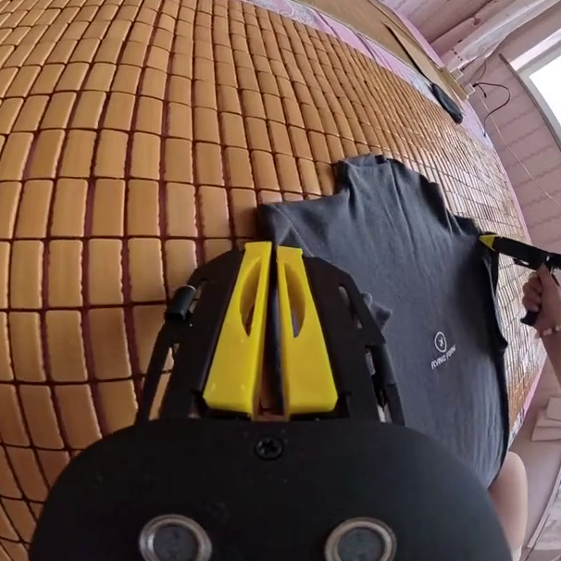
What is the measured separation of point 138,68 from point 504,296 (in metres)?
0.82

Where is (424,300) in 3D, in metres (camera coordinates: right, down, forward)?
(0.189, 0.031, 0.315)

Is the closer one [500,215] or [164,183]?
[164,183]

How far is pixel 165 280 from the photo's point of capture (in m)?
0.17

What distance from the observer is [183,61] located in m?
0.20

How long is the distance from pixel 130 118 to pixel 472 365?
552 millimetres

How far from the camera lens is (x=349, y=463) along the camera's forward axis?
0.158 feet

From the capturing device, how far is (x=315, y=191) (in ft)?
0.84

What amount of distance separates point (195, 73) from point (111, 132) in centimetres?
12.5

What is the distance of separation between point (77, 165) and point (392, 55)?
88.4 cm

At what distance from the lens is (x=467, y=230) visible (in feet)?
1.44

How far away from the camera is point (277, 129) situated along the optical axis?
248mm

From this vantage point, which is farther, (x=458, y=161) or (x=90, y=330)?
(x=458, y=161)

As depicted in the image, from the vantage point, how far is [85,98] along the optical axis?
0.15 m

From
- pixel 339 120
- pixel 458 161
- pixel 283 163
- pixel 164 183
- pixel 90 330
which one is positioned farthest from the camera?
pixel 458 161

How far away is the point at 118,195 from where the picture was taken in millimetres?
157

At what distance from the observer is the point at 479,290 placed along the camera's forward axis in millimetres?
418

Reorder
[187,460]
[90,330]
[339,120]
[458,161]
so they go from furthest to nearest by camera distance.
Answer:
[458,161] > [339,120] > [90,330] > [187,460]

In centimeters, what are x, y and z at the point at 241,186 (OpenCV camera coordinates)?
(-3.4, -8.0, 21.3)

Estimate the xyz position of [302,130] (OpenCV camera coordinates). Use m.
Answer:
(0.026, -0.171, 0.267)

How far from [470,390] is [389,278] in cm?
26.4

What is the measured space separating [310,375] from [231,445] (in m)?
0.03

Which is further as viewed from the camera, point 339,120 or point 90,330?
point 339,120
